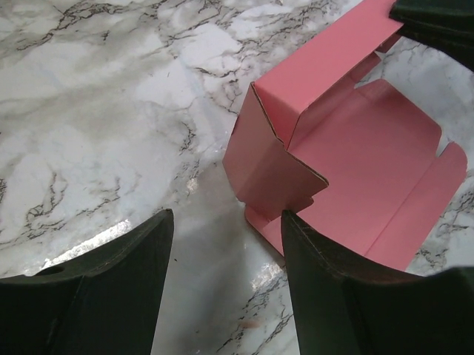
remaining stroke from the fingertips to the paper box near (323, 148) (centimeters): 7
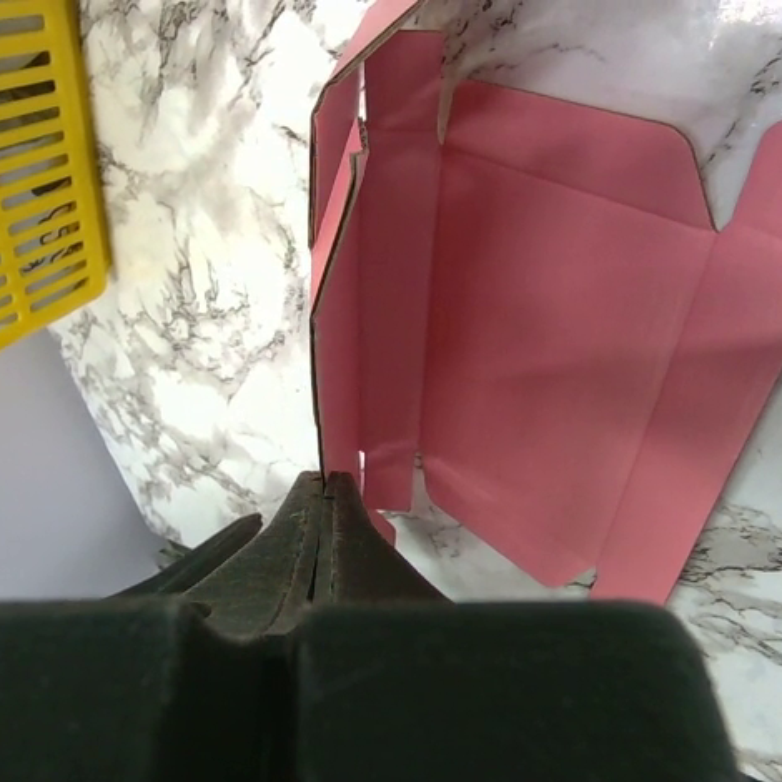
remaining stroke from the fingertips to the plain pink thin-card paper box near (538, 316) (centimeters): 6
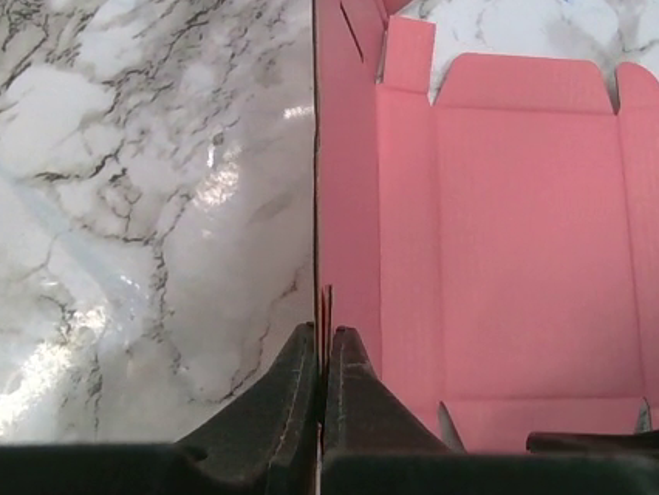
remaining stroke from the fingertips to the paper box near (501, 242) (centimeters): 8
